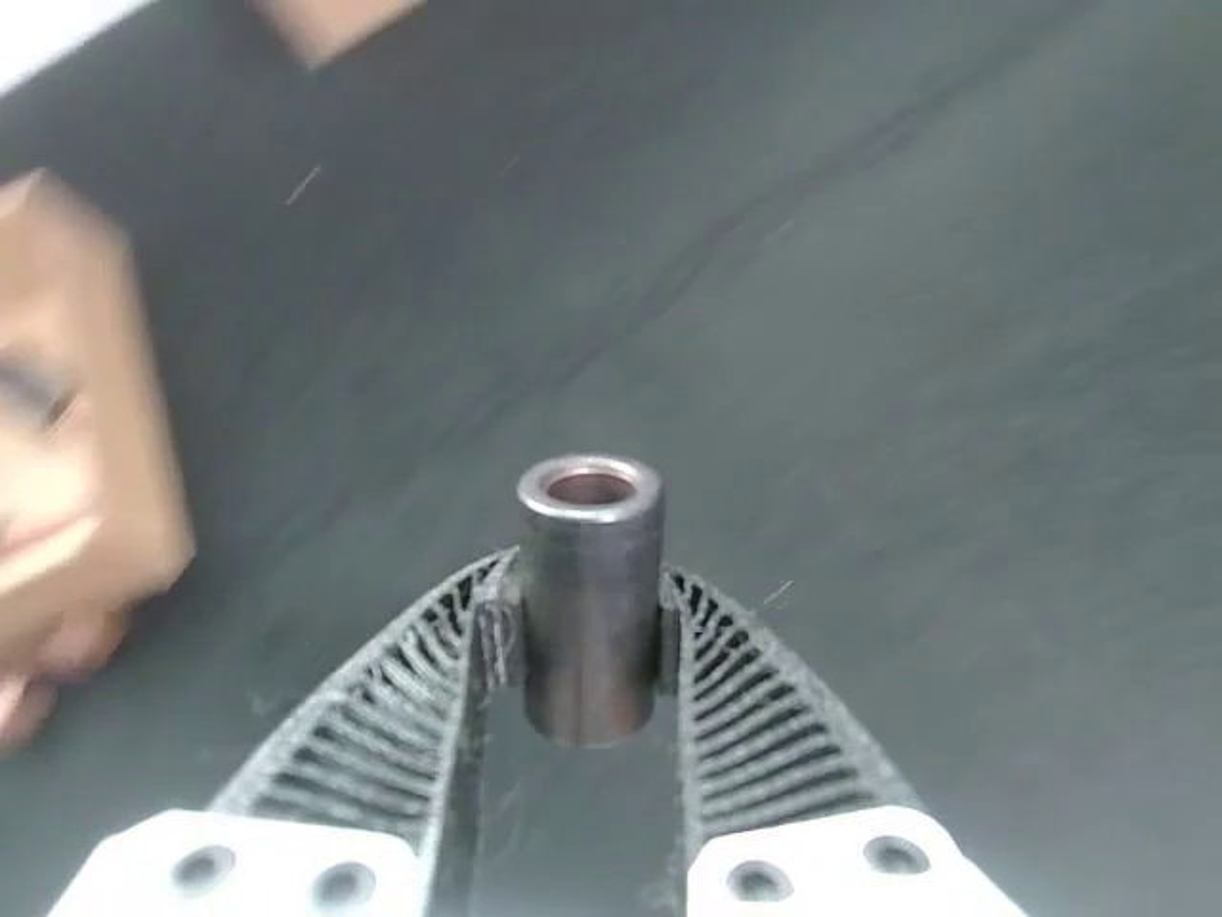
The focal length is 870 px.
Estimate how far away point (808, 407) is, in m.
0.28
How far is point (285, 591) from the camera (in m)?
0.31
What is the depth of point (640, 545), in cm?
11.5
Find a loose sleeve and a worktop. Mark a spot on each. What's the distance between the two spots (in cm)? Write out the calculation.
Loose sleeve: at (589, 612), depth ≈ 11.7 cm
Worktop: at (917, 287), depth ≈ 28.8 cm
Gap across the image ≈ 13.0 cm
Depth gap = 28.8 - 11.7 = 17.1 cm
Distance = √(gap across the image² + depth gap²) = √(13.0² + 17.1²) = 21.5 cm
